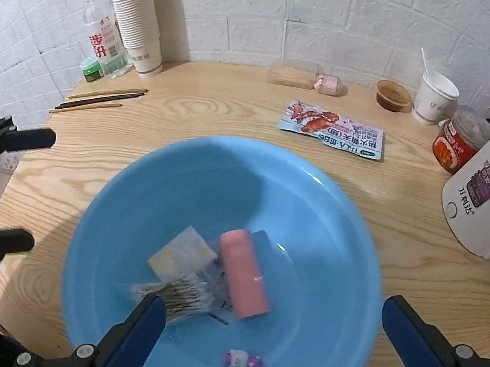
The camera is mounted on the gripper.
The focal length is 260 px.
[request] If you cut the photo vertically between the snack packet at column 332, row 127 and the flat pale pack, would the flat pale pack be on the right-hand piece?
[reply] No
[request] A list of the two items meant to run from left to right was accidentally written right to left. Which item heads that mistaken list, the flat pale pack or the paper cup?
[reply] The paper cup
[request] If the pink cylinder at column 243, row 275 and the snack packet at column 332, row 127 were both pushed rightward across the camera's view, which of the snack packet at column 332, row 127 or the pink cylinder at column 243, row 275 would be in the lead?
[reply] The snack packet
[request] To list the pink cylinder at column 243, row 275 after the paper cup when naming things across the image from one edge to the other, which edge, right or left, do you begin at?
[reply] Right
